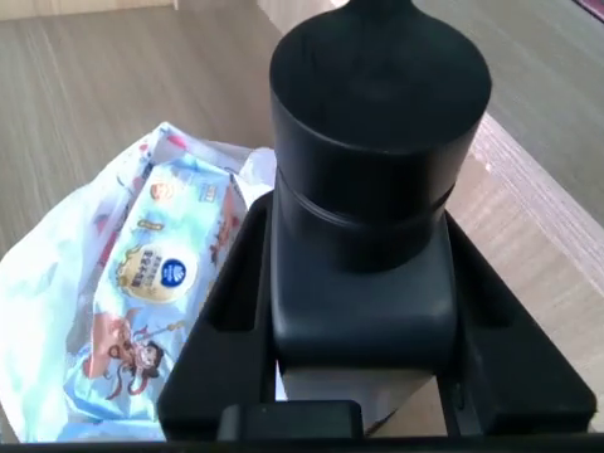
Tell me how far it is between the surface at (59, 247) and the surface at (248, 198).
Roughly 5.8 in.
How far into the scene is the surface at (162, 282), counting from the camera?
Roughly 12.1 in.
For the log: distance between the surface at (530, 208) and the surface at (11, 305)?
Roughly 13.6 in.
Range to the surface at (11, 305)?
Roughly 11.4 in.
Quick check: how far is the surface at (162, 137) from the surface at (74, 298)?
Roughly 7.1 in.
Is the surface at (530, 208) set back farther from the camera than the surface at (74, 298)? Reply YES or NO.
NO.
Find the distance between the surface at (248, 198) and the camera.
Roughly 12.8 in.
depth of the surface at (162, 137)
Roughly 16.2 in.
